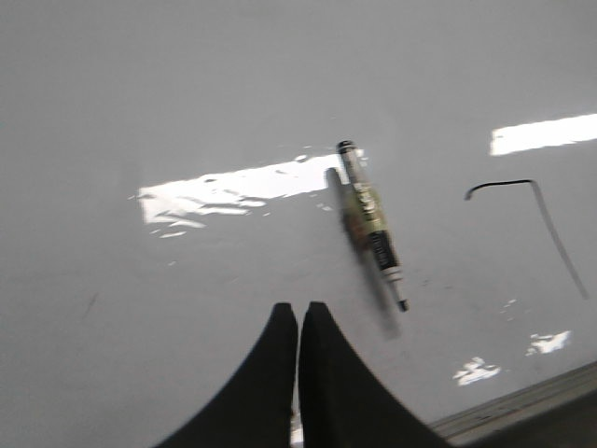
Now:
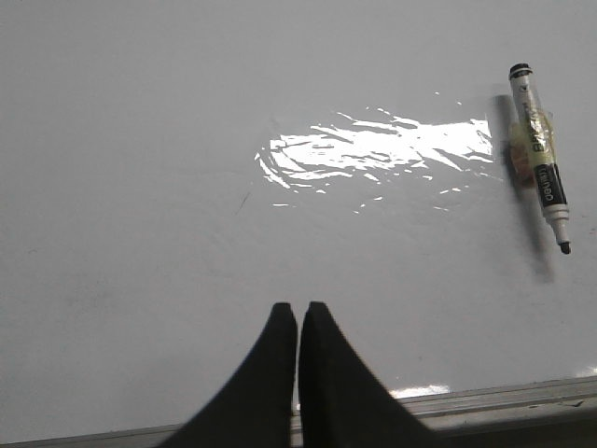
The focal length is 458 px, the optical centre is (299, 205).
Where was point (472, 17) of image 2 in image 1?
[303, 96]
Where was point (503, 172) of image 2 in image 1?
[345, 238]
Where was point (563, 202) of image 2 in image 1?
[396, 264]
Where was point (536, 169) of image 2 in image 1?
[370, 236]
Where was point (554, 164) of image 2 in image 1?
[385, 231]
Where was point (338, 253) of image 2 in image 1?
[198, 343]
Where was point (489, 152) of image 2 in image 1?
[330, 221]
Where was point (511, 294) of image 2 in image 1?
[364, 353]
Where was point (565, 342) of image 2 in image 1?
[415, 390]
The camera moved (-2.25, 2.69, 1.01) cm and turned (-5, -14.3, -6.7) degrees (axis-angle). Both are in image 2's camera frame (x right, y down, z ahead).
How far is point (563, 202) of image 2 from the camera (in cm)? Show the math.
Match in image 1: (396, 264)
Lens distortion: small
Corrected for the turn = (396, 264) rotated by (5, 14.3, 6.7) degrees = (517, 246)
Shift in x = 517 − 563 = -46 px
Pixels from centre = 517 − 299 = 218 px
Depth = (focal length × move right − pixels from centre × move ahead) / shift = (458 × (-2.25) − 218 × 1.01) / (-46) = (-1030.5 − 220.18) / (-46) = -1250.68 / (-46) = 27.2 cm
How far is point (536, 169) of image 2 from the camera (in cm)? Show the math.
Match in image 1: (370, 236)
Lens distortion: small
Corrected for the turn = (370, 236) rotated by (5, 14.3, 6.7) degrees = (492, 212)
Shift in x = 492 − 536 = -44 px
Pixels from centre = 492 − 299 = 193 px
Depth = (focal length × move right − pixels from centre × move ahead) / shift = (458 × (-2.25) − 193 × 1.01) / (-44) = (-1030.5 − 194.93) / (-44) = -1225.43 / (-44) = 27.9 cm
